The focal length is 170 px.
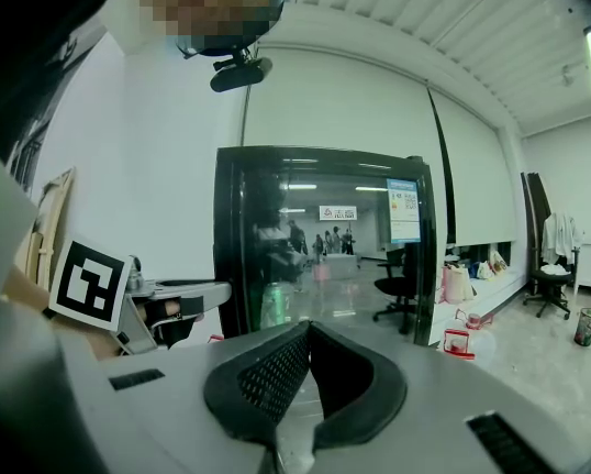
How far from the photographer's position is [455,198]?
3.877 ft

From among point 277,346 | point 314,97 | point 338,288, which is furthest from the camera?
point 314,97

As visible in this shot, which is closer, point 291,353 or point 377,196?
point 291,353

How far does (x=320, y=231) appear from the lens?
9.65 inches

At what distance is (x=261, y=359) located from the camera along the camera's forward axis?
64mm

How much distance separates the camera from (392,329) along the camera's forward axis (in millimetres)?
243

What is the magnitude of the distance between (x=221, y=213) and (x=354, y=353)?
9.19 inches

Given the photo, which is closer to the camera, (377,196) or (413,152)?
(377,196)

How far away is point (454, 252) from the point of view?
226.6 centimetres

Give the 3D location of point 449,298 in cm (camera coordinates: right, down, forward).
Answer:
(118.1, 47.4, 91.8)

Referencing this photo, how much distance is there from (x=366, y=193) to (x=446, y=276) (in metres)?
1.338

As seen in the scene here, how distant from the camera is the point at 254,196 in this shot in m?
0.239

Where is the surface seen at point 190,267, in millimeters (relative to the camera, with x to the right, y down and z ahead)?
(-557, 158, 805)

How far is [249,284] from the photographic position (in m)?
0.233

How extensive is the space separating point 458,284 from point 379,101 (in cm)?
165.5

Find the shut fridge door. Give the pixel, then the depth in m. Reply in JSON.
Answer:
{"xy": [323, 230], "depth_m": 0.246}

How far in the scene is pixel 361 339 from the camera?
76 millimetres

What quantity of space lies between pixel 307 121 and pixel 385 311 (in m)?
1.227
